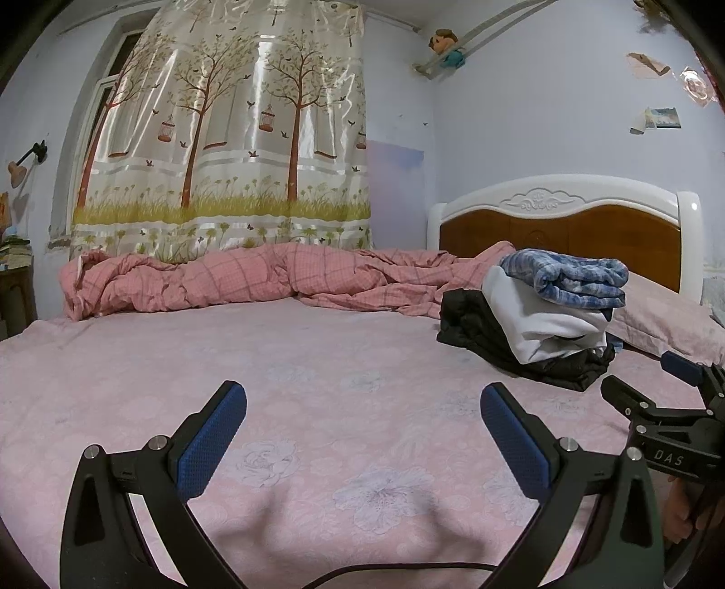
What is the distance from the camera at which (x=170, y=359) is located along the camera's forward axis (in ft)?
1.406

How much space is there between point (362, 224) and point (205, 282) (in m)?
0.848

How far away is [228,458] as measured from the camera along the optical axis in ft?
0.718

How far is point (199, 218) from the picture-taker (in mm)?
1020

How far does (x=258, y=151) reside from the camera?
105.4cm

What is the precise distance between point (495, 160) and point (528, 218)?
0.413 metres

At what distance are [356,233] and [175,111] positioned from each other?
1.186 m

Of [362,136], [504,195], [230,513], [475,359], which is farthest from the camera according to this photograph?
[362,136]

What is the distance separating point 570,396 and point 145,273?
4.017ft

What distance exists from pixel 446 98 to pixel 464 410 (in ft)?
6.230

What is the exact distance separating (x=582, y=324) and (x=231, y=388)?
447 mm

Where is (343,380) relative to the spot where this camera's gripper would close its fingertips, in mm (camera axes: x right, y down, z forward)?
(-25, 84, 279)

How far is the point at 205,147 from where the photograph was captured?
996 mm

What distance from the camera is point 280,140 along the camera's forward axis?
3.667 ft

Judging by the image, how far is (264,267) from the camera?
98.9cm

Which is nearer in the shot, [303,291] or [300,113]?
[303,291]

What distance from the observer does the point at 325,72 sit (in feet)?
3.902

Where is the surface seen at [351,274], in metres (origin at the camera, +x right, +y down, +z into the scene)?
(-0.029, -0.090, 0.922)

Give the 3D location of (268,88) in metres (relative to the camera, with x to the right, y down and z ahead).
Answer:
(-0.446, -1.027, 0.997)

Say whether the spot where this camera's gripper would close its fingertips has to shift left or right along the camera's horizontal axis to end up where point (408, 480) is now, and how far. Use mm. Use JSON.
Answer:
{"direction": "right", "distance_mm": 40}

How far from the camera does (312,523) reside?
0.153 meters

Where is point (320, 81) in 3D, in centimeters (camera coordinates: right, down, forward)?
(-22.3, -122.8, 118.4)

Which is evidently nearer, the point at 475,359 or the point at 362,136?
the point at 475,359

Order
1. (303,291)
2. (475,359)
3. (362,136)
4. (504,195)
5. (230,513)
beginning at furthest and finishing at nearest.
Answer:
1. (362,136)
2. (504,195)
3. (303,291)
4. (475,359)
5. (230,513)

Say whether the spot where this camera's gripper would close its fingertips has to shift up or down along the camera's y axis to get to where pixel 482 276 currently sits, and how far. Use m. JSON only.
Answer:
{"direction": "up", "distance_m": 0.109}

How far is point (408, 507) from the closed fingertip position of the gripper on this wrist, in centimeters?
13.1

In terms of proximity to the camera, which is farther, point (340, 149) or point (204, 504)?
point (340, 149)
